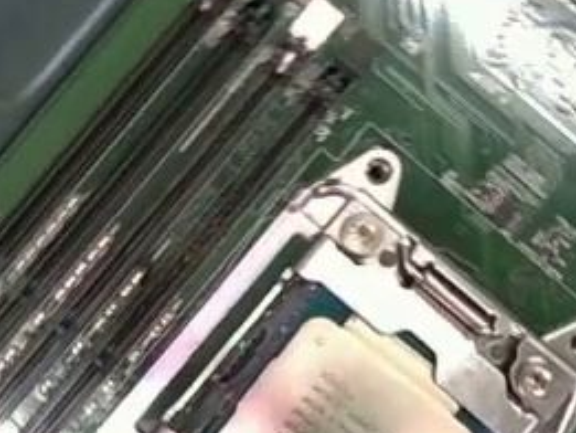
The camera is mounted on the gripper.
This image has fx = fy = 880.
How far off is pixel (193,283) from whoever took this picture?
Answer: about 18.4 centimetres
Work out which of pixel (40,14) and pixel (98,82) is closer to the camera.
Answer: pixel (40,14)
how far away is pixel (177,5) from the camera in this shot
Answer: about 18.2 centimetres
Next, the distance between pixel (65,405) and pixel (193,283).
Answer: about 3.7 centimetres
Compute the depth of pixel (215,339) in camera coordinates.
Answer: about 18.5 centimetres
